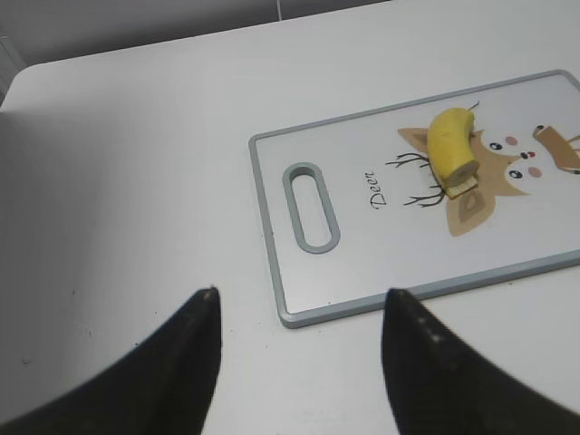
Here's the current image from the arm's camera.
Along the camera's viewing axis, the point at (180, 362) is 86 mm out.
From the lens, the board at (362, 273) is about 364 mm away.
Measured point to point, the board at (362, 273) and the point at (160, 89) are 348 mm apart.
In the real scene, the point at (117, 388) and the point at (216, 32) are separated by 651 mm, point to point.
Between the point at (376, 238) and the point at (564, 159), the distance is 197 mm.
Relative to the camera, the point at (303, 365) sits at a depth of 328 mm.
